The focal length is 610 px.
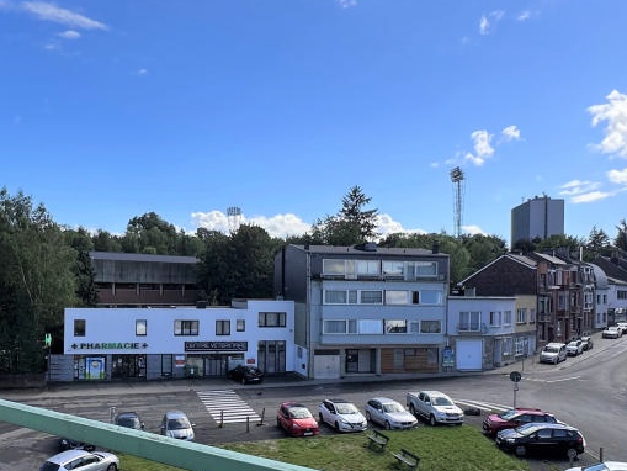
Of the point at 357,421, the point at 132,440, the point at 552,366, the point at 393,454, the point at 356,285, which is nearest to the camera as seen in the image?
the point at 132,440

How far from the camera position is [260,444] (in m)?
21.5

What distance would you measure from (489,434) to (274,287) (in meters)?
24.8

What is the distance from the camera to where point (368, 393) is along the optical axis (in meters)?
33.9

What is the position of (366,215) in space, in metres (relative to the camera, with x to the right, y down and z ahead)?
(5.23, -1.84, 68.30)

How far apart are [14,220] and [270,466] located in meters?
35.5

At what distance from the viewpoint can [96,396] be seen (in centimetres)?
3008

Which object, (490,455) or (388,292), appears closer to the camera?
(490,455)

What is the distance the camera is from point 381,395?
3345 cm

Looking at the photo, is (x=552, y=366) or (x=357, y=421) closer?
(x=357, y=421)

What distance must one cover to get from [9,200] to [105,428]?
116 feet

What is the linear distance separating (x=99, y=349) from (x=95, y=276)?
644 inches

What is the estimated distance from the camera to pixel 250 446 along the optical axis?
21.8 m

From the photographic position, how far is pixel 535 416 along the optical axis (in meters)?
25.6

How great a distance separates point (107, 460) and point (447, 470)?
10.8 m

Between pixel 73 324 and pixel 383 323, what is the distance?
1895cm

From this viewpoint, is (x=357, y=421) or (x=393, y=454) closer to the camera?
(x=393, y=454)

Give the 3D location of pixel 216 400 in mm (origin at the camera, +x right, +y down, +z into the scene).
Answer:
(-5157, 8558, 30539)

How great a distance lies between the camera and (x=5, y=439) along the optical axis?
854 inches

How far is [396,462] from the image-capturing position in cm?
1989

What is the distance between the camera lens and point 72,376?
33707mm

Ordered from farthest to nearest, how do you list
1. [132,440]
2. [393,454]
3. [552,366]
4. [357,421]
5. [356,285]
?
[552,366]
[356,285]
[357,421]
[393,454]
[132,440]

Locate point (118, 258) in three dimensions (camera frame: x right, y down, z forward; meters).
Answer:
(-16.99, 2.14, 51.11)
